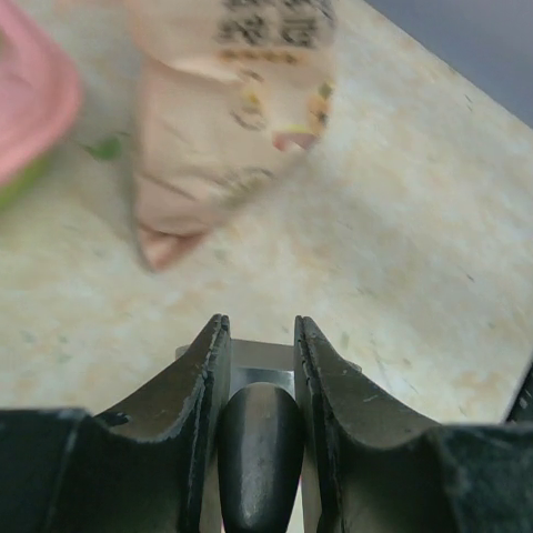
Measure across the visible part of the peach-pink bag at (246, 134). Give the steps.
True span ≈ 12.8 cm
Endpoints: (137, 134), (320, 134)
Apparent span = 320 - 137 = 183 px
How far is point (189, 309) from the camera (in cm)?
36.6
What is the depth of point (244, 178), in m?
0.346
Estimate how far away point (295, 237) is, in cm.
42.8
